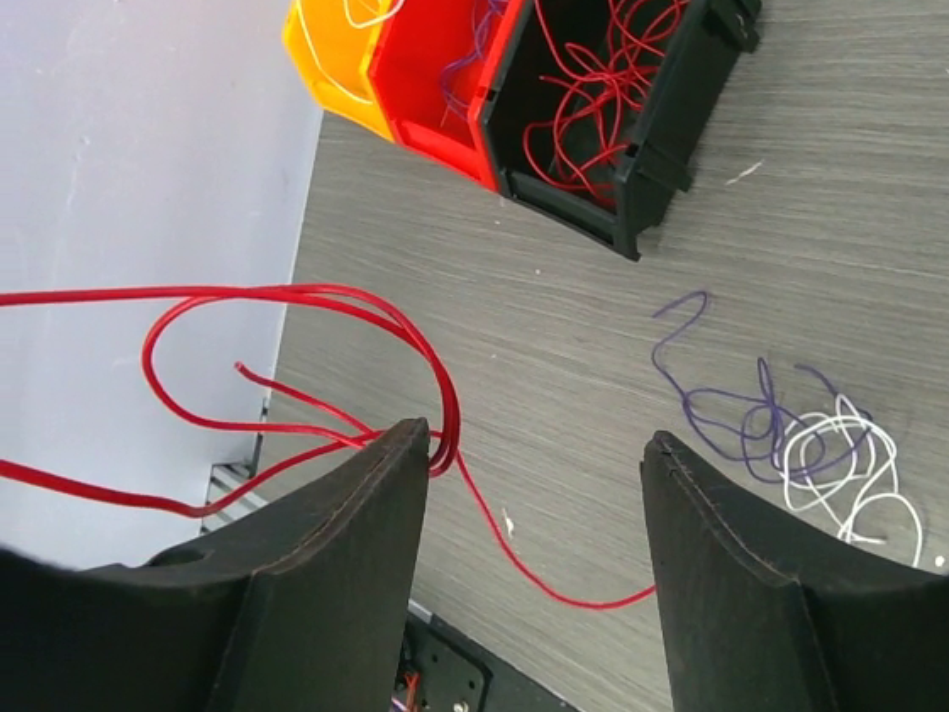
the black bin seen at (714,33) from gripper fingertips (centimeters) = 31
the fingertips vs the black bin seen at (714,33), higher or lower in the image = lower
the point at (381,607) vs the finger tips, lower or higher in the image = lower
